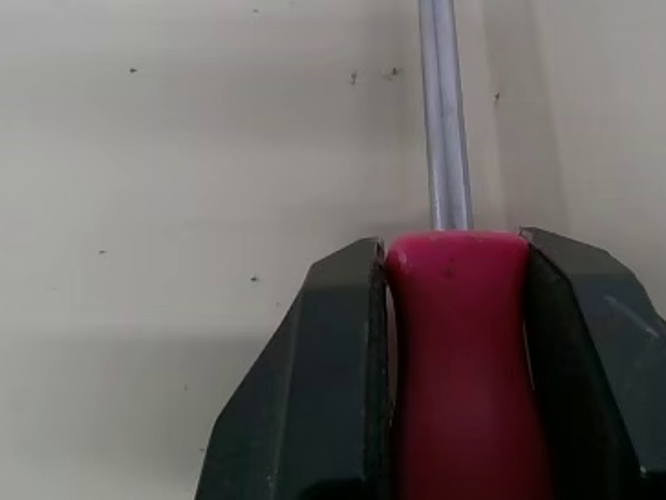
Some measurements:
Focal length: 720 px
### Estimate the camera's range to the spot at pixel (430, 50). (Unit: centimetres) Tell me briefly.
That's 11.3cm.

### Not the pixel distance, the real one: how far is the nut driver at pixel (438, 96) from the spot at pixel (659, 134), in centimetres? Tell me briefly.
I get 3.7cm.

### Give me the depth of the nut driver at pixel (438, 96). (Unit: centimetres) Tell me briefly.
Estimated at 11.0cm.

### camera to the spot at pixel (290, 381) distance pls
(Unit: centimetres) Tell me briefly.
6.9cm from the camera.

